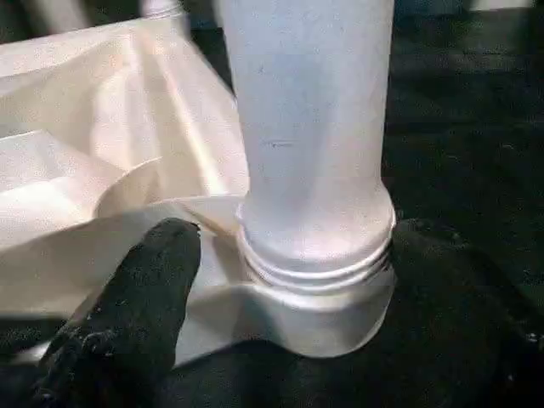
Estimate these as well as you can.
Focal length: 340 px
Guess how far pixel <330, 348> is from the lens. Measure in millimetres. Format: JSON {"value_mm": 112}
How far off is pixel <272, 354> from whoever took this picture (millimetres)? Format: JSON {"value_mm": 120}
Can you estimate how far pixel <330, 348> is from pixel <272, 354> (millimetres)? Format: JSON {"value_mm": 21}
